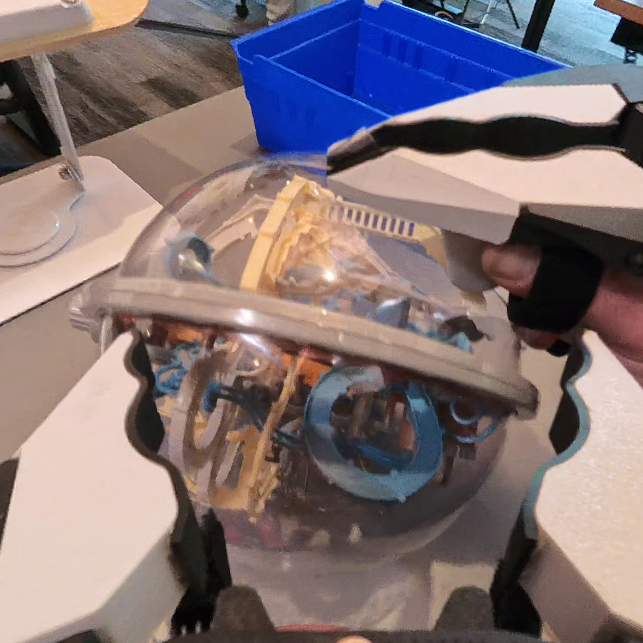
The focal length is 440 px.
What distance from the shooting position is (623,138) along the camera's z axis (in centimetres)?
15.1

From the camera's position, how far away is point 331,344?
11.6 cm

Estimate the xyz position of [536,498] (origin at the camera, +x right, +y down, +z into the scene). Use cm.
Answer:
(3.6, 3.0, 6.8)

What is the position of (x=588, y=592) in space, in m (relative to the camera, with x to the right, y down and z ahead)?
(0.037, 0.037, 0.054)

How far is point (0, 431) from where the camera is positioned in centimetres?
31.4

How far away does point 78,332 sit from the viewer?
367 millimetres

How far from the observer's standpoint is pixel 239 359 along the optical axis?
5.05 inches

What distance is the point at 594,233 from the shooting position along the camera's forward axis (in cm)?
11.9

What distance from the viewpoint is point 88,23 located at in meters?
0.34

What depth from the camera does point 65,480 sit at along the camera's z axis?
0.08 m

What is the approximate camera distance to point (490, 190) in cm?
13.0

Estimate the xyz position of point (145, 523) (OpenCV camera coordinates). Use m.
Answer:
(-0.027, 0.032, 0.069)
